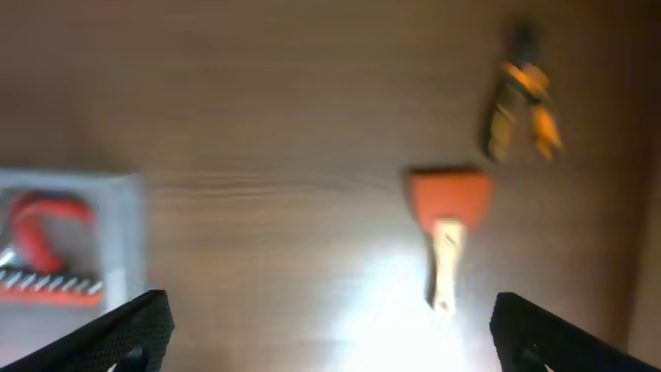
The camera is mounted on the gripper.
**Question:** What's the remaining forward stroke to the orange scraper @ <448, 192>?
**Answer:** Around 28.3 centimeters to go.

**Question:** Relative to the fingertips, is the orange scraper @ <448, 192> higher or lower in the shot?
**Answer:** In the shot, the orange scraper @ <448, 192> appears higher than the fingertips.

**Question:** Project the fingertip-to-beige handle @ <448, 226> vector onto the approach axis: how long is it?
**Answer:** That'd be 27.3 centimeters.

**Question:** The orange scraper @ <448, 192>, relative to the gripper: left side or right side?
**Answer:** Right!

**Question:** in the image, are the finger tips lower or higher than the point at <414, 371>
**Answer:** The finger tips are higher in the image.

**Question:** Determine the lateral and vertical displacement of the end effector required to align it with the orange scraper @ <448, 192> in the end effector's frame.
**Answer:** You'd move 14.0 centimeters to the right and 10.1 centimeters down.

